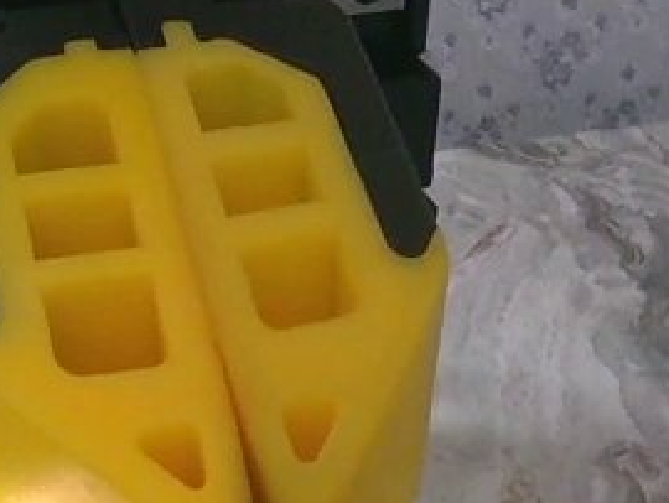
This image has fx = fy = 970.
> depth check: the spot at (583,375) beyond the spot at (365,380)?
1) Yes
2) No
1
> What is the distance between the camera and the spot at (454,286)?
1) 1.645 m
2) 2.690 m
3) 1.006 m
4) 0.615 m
4
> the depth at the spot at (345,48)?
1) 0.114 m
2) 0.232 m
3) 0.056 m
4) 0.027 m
1
